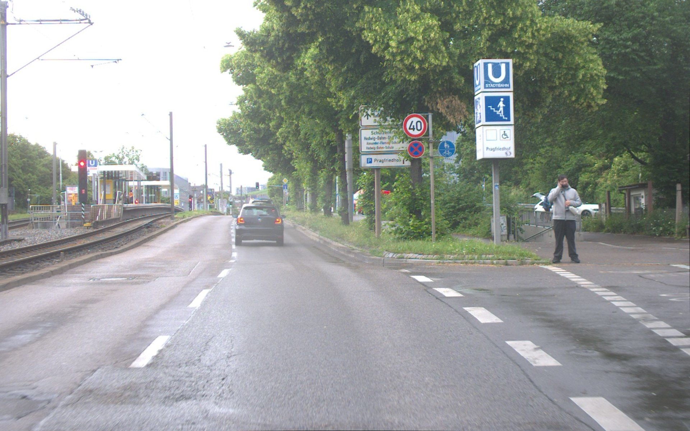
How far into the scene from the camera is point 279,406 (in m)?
8.70

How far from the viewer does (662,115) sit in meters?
51.9

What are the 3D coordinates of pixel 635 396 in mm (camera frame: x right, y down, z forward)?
(2181, 1371, 9158)

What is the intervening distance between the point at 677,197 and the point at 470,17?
77.7 ft

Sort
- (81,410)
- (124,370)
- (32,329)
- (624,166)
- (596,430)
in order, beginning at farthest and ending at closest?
(624,166) > (32,329) > (124,370) > (81,410) > (596,430)

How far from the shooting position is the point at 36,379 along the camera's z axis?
9.80m

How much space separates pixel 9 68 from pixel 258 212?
937 centimetres

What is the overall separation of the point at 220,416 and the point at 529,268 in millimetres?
15315

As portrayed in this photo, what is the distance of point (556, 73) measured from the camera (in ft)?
103

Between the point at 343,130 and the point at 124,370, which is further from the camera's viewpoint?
the point at 343,130

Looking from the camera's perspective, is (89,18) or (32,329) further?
(89,18)

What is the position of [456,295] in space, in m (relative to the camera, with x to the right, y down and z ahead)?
(1.54, 1.14, 16.71)

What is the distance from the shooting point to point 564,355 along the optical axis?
11262 millimetres

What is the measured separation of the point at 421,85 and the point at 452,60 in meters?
3.26

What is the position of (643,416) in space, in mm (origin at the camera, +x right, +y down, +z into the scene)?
(2067, 1401, 8458)

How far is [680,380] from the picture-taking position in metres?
9.92

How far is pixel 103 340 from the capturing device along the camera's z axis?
12196mm

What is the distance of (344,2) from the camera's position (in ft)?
107

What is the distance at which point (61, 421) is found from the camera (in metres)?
8.07

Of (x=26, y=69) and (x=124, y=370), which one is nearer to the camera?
(x=124, y=370)

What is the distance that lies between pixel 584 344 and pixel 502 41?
2069 centimetres

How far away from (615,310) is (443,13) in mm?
17038

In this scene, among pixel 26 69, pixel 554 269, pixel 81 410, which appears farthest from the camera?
pixel 26 69
